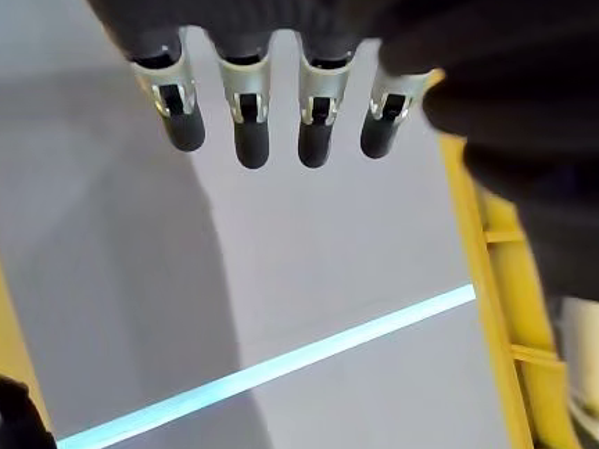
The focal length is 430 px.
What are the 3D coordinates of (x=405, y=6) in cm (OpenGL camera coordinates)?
(1.6, 3.3, -7.0)

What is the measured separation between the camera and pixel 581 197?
0.076 m

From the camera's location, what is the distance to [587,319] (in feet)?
0.311

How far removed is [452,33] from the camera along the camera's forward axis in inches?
2.72

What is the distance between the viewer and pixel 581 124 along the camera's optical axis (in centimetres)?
6.6

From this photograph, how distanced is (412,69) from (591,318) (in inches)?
2.53

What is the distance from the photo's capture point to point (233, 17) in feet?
0.314

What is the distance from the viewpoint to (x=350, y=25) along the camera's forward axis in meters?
0.078

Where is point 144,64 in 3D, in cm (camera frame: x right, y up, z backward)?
(-5.6, 5.8, -15.9)

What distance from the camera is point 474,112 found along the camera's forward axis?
76 mm

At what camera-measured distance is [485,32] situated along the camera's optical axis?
6.6 centimetres

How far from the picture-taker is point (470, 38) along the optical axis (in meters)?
0.068

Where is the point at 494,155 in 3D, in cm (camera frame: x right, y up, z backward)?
(3.7, 1.3, -8.7)
